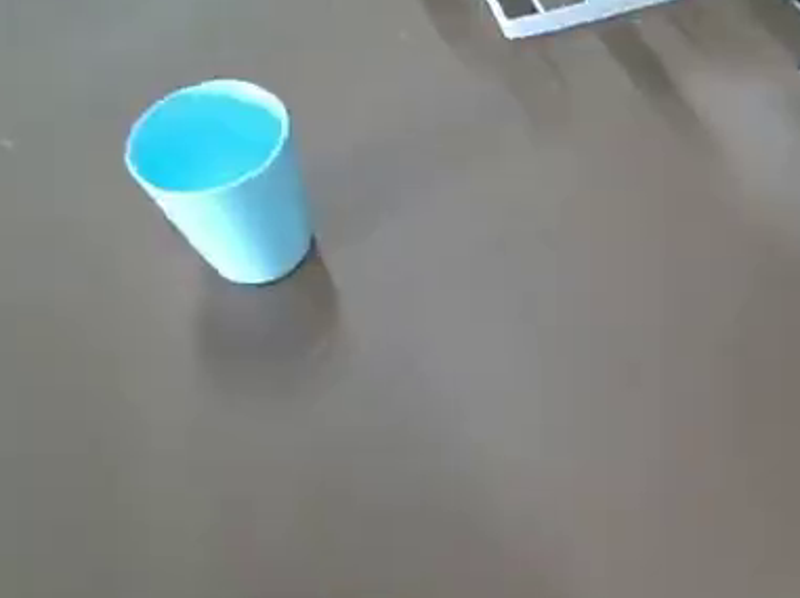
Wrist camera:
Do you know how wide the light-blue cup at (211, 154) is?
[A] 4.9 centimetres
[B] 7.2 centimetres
B
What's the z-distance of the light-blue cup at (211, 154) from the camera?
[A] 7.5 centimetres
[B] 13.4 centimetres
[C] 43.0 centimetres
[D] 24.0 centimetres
C
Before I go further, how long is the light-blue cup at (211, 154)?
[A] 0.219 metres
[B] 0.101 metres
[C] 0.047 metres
B
